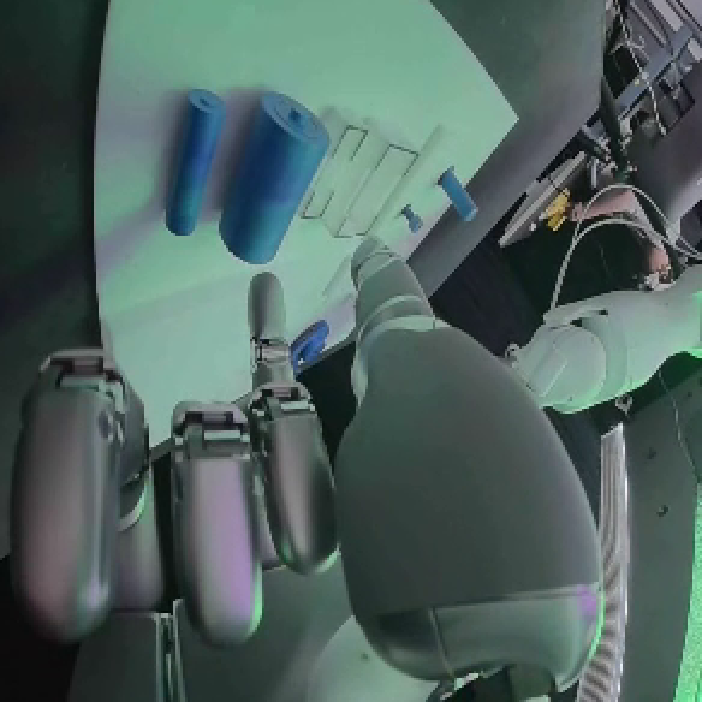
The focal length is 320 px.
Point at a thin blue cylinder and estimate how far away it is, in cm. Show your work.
Pixel: (193, 159)
Edge pixels: (180, 235), (207, 93)
Size in the image = sqrt((207 - 180)^2 + (235 - 93)^2) = 145 px
Real size ≈ 4.9 cm
Distance = focal length * real size / size in the image = 320 * 4.9 / 145 = 10.8 cm
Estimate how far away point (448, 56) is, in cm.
15.9
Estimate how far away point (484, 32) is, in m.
0.16
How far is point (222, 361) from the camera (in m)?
0.30
